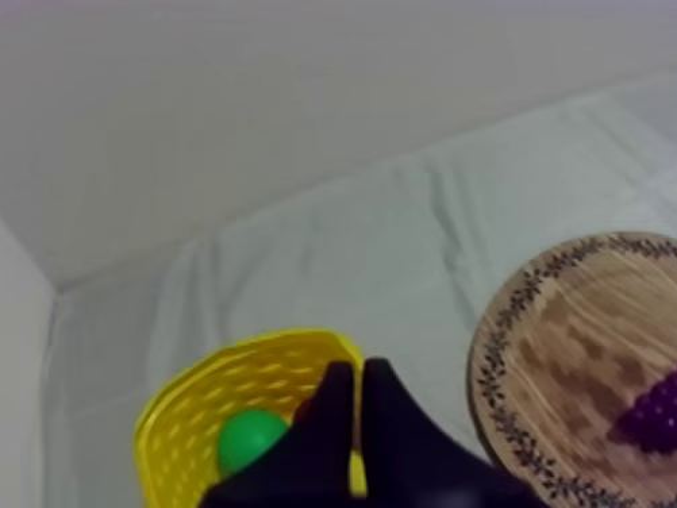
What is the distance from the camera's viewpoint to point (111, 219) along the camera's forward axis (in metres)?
0.702

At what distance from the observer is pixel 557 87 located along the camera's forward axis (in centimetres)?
69.1

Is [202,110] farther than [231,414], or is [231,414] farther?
[202,110]

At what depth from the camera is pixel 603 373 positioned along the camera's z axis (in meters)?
0.414

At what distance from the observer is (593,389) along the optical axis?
1.335ft

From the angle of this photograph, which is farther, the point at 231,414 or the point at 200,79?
the point at 200,79

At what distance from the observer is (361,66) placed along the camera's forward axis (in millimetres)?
640

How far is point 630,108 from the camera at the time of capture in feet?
2.110

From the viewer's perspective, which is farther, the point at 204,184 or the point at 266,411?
the point at 204,184

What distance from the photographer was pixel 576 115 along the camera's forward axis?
2.193 feet

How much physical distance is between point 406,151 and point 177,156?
31.3 centimetres

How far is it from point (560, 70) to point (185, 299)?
61.3 cm

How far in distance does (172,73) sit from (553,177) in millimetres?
488

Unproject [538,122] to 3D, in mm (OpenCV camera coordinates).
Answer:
(280, -186, 681)

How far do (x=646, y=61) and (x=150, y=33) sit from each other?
720 millimetres

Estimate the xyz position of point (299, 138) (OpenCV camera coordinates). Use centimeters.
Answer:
(-5.2, -15.4, 68.6)

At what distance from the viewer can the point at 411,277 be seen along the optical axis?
1.854ft
